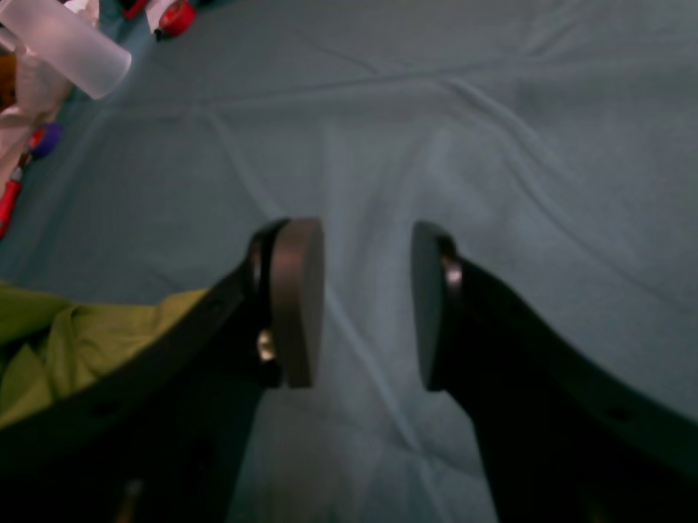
Which of the surface at x=219, y=74 and the surface at x=56, y=49 is at the greater distance from the camera? -> The surface at x=56, y=49
Tell me the distance between the camera and the surface at x=198, y=153. -> Around 13.3 in
Need depth of the surface at x=110, y=176 from the camera. -> Around 14.9 in
Depth estimate for the surface at x=270, y=274, please. -> Around 3.5 in
